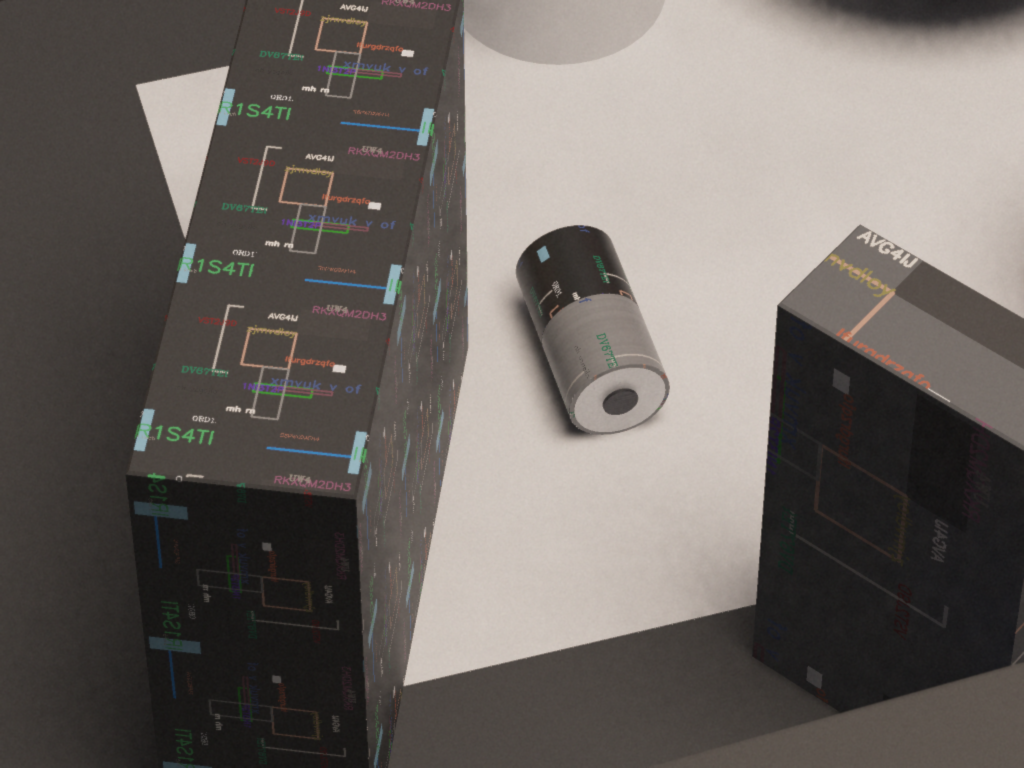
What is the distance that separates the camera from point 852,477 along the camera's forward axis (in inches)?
46.33

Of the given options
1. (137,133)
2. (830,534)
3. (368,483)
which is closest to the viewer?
(368,483)

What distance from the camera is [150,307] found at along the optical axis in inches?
53.70

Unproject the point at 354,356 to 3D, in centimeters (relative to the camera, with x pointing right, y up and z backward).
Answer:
(-4.2, 0.7, -113.4)

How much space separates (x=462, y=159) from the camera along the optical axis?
1.274 meters

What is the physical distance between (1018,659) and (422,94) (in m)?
0.232

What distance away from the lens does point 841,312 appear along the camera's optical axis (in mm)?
1146

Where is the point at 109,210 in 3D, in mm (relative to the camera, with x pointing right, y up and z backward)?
(-133, 57, -1391)

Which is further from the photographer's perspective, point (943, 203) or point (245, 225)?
point (943, 203)

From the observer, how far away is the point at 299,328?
1.140m

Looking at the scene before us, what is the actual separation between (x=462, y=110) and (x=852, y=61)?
22.0cm

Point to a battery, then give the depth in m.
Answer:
[592,330], 1.314 m

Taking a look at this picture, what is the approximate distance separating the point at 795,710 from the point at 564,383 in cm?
13.1

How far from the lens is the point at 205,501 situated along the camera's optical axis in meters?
1.113

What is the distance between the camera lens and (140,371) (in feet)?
4.417

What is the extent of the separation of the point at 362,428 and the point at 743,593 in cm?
21.0

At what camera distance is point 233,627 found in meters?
1.154

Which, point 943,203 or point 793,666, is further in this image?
point 943,203
